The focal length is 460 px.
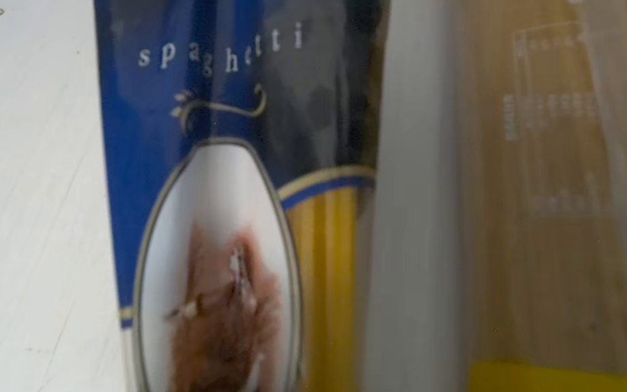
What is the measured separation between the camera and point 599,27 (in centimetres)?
13.8

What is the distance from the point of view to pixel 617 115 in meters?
0.129

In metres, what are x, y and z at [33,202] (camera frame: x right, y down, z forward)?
(-0.111, 0.003, 0.169)

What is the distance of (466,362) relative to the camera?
13.5cm

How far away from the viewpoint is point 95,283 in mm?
155

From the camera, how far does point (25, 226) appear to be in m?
0.165

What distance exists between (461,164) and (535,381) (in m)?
0.059

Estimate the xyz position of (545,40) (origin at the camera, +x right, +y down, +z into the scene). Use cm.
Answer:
(6.6, -4.3, 14.1)

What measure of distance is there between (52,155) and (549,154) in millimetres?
175

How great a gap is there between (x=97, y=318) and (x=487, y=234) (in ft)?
0.403

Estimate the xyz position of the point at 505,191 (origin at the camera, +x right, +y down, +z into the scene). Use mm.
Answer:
(50, -2, 133)

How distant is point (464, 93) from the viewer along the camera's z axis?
0.155 meters

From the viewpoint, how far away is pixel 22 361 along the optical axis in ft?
0.482

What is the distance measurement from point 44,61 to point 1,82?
2.2 centimetres

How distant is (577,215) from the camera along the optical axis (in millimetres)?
124

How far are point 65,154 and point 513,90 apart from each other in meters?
0.163

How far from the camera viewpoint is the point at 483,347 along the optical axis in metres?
0.125

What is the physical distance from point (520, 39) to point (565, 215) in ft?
0.171
